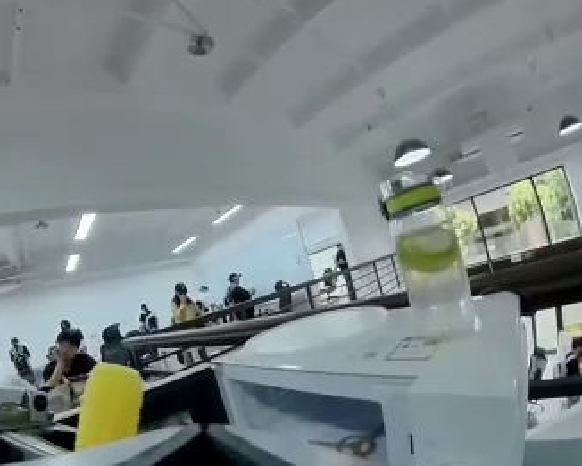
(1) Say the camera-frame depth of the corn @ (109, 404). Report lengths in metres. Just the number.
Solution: 0.14
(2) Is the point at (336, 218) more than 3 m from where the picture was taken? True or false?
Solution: True.
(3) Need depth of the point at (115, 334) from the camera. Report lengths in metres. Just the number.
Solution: 2.15
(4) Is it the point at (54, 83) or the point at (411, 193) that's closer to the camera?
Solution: point at (411, 193)
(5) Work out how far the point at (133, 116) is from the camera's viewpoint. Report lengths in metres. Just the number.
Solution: 2.34
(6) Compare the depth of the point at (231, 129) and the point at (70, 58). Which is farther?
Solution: point at (231, 129)
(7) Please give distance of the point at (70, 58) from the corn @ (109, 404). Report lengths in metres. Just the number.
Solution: 2.87
